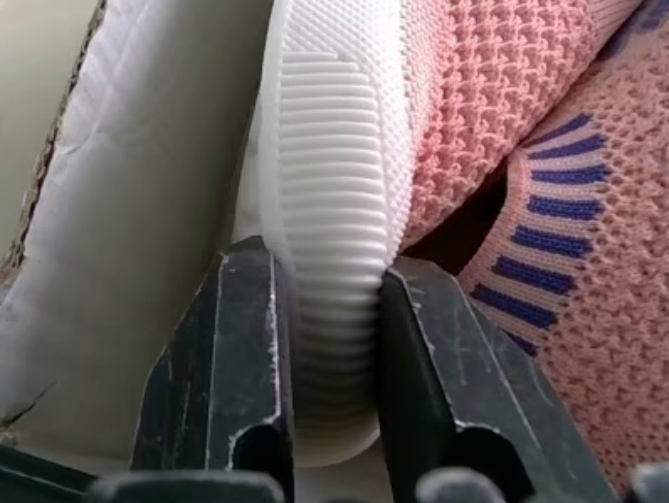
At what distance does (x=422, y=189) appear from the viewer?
10.7 cm

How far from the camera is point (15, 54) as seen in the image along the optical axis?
0.23 metres

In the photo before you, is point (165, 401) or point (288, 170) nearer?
point (165, 401)

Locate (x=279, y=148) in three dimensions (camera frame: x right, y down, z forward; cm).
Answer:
(-0.8, -1.4, 9.1)

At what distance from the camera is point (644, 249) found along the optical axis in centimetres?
10.0

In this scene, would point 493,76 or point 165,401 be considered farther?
point 493,76

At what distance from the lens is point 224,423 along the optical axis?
6.1 cm

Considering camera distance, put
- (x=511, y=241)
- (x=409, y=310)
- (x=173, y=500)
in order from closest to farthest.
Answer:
1. (x=173, y=500)
2. (x=409, y=310)
3. (x=511, y=241)

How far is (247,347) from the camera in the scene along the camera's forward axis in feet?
0.22

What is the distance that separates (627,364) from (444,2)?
0.217 ft

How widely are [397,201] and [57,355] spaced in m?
0.05

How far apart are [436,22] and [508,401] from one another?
0.235ft

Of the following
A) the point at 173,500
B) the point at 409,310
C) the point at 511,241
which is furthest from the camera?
the point at 511,241

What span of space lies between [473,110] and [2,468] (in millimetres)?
88

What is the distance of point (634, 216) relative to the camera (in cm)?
10.3

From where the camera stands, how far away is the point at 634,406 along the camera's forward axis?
9.5 cm

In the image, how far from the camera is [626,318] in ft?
0.32

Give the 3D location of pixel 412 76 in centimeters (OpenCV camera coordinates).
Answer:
(1.2, -2.7, 10.5)

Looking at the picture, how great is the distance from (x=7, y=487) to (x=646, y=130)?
10.5cm

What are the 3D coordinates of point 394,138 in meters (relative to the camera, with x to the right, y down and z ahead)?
(0.008, -0.016, 0.094)

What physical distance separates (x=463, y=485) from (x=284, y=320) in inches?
1.03

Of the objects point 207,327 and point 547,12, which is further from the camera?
point 547,12

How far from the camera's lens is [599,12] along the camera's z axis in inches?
5.11
